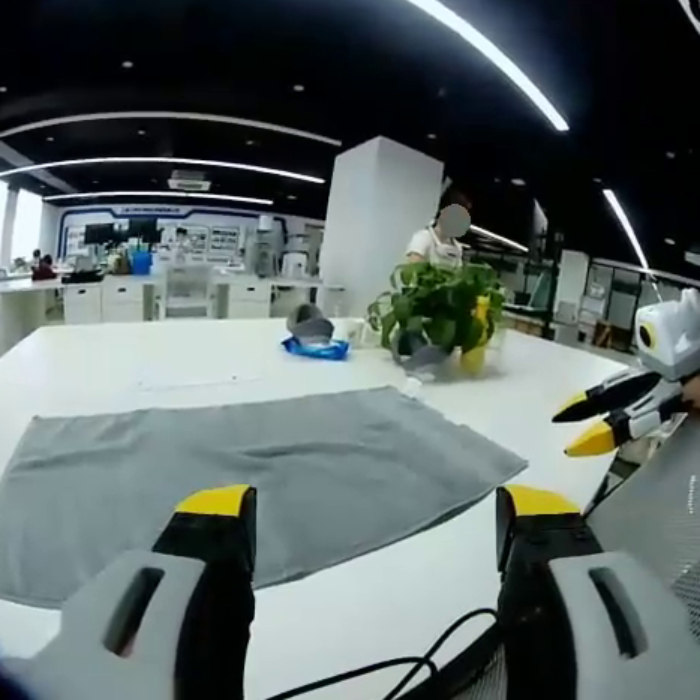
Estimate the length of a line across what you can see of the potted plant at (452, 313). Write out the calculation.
Actual size ≈ 36.1 cm
Edges: (373, 302), (498, 320)
Size in the image = sqrt((498 - 373)^2 + (320 - 302)^2) = 126 px
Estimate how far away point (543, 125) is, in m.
2.420
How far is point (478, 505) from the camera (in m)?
0.323
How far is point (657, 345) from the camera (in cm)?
21.7
